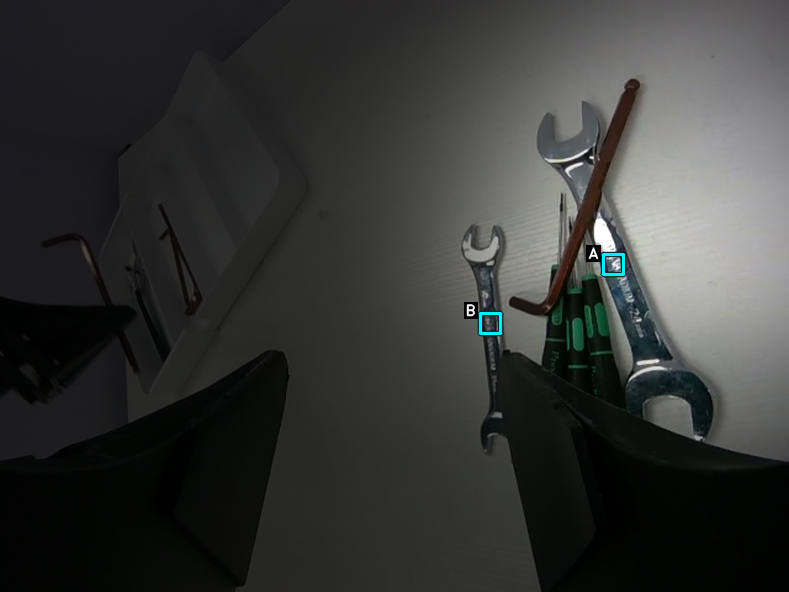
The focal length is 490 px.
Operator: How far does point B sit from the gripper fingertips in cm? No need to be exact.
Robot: 21 centimetres
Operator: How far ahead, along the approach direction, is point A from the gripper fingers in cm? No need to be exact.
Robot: 13 centimetres
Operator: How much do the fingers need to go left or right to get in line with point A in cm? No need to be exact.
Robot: right 14 centimetres
